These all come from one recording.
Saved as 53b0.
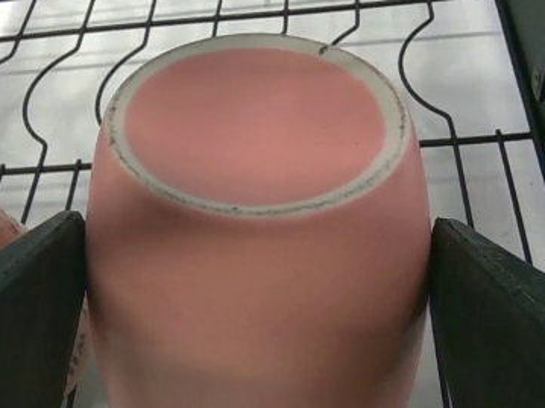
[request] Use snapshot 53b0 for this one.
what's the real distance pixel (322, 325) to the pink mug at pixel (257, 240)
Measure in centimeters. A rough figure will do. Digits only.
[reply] 2
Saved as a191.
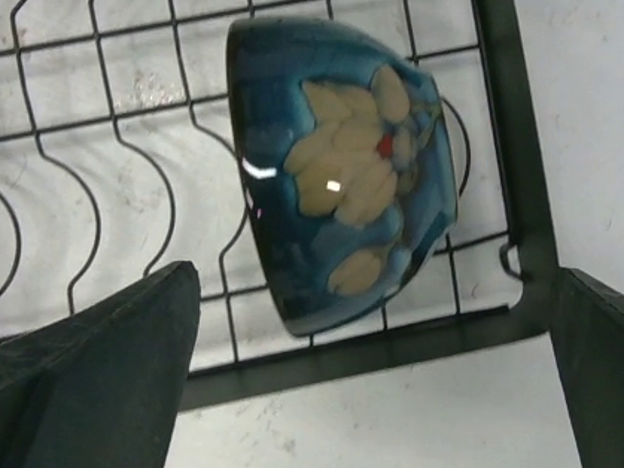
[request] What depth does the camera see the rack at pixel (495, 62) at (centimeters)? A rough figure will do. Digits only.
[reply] 29
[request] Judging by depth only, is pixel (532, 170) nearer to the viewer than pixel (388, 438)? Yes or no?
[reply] Yes
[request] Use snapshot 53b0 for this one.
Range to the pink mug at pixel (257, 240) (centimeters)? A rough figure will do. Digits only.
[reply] 10
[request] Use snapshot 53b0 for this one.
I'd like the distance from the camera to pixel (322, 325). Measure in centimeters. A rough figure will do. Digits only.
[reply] 11
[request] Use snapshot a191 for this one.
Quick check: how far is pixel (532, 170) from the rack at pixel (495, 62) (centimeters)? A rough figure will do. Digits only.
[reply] 6
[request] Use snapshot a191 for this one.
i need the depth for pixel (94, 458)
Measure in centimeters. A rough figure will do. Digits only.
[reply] 10
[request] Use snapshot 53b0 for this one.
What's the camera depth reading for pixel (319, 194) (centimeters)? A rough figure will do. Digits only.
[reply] 11
